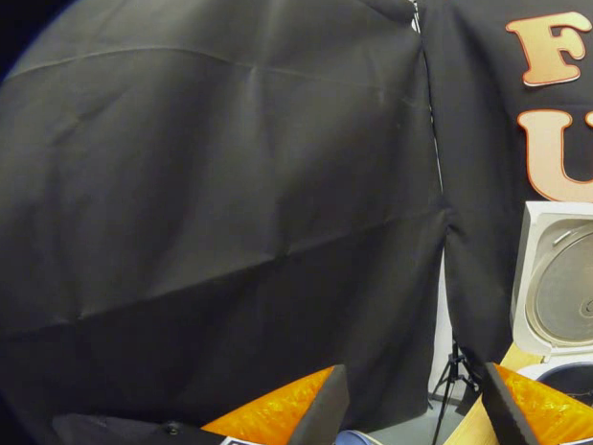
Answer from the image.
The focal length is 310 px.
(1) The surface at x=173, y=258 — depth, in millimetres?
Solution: roughly 444 millimetres
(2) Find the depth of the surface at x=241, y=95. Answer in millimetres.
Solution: roughly 516 millimetres
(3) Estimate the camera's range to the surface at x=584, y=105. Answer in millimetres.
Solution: roughly 513 millimetres
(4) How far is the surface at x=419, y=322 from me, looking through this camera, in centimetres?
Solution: roughly 97.2 centimetres
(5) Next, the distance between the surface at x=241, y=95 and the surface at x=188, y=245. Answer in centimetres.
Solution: roughly 30.1 centimetres
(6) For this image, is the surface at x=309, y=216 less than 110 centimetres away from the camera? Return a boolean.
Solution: true
